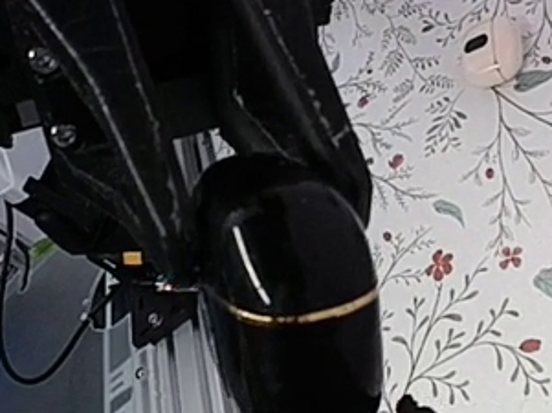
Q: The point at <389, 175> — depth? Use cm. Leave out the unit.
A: 43.1
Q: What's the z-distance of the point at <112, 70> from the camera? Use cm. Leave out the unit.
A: 10.3
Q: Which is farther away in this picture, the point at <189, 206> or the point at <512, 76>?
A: point at <512, 76>
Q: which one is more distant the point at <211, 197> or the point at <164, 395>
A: point at <164, 395>
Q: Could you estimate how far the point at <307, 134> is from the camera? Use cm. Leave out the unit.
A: 10.3
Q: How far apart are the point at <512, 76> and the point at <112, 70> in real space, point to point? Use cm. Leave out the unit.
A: 34.5
